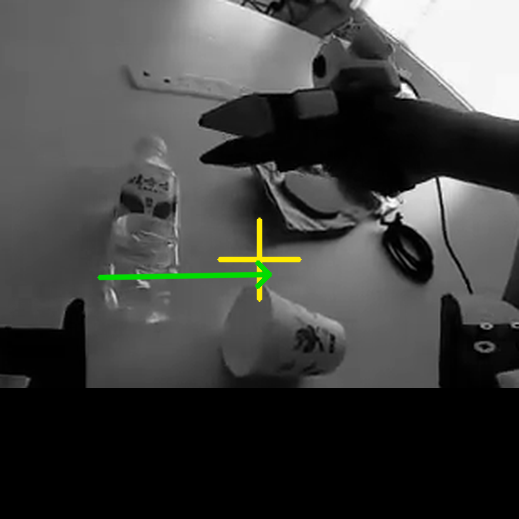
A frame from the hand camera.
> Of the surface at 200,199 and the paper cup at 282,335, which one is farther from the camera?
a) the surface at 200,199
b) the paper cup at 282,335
a
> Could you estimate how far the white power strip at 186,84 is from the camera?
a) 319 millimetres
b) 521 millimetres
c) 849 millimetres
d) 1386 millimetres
b
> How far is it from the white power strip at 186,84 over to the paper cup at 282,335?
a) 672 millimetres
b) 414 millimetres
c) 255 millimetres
b
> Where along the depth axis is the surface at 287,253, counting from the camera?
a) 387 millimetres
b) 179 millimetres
a
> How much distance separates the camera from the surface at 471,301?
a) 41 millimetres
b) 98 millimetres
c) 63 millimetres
b
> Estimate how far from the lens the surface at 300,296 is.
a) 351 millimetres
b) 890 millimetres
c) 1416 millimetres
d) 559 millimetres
a
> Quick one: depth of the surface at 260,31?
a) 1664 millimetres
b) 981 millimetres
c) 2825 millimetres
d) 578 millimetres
b
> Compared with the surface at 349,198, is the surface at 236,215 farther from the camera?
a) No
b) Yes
a
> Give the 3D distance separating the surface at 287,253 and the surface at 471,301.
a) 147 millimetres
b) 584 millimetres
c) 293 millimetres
c
